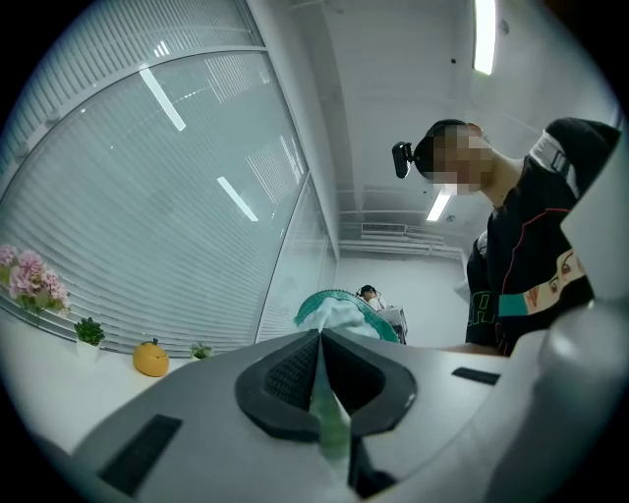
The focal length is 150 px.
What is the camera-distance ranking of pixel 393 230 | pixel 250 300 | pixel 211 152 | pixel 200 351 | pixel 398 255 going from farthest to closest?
pixel 398 255 → pixel 393 230 → pixel 250 300 → pixel 211 152 → pixel 200 351

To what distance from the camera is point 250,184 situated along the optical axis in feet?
2.19

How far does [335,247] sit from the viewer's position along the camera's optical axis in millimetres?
2842

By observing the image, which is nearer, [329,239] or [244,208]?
[244,208]

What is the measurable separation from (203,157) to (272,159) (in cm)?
49.2

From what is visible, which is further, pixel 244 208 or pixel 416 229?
pixel 416 229

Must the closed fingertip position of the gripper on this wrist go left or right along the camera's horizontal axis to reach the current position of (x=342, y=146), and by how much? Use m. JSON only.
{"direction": "right", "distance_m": 0.398}

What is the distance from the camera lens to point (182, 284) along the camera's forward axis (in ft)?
1.26

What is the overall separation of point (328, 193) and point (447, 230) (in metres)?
2.71

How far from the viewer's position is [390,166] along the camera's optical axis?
1985 mm

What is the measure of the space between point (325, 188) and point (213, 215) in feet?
5.54

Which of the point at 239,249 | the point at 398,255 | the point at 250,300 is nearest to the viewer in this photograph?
the point at 239,249

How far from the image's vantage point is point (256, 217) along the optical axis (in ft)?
2.42

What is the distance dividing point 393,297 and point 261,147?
10.244 ft

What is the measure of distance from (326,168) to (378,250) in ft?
6.41

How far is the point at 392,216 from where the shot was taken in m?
2.89

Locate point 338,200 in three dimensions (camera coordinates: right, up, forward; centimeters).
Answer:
(46.6, 105.1, 287.7)

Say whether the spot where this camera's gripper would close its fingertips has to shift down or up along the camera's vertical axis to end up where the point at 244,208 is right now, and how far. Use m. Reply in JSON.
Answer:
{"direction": "up", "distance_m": 0.265}

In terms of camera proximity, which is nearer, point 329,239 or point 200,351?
point 200,351

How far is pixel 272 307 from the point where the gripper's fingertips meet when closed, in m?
0.89

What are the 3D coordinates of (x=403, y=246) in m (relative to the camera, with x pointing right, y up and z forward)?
(1.769, 0.138, 2.732)

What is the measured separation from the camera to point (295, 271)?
1.22 m

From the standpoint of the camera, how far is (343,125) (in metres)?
1.64

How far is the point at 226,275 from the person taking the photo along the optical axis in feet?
1.89

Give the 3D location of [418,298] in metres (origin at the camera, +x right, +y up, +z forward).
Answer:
(2.080, -0.918, 2.594)

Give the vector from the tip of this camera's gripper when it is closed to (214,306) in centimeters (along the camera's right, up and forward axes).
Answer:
(-41.2, -16.0, 40.2)

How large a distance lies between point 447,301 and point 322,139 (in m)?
3.70
